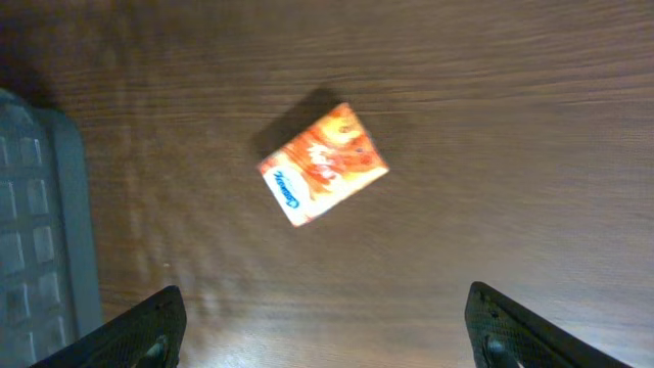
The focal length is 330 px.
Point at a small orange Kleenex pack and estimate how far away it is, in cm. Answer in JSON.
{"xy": [328, 163], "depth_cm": 21.5}
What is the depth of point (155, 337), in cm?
7.9
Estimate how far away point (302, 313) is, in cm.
26.2
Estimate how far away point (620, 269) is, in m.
0.206
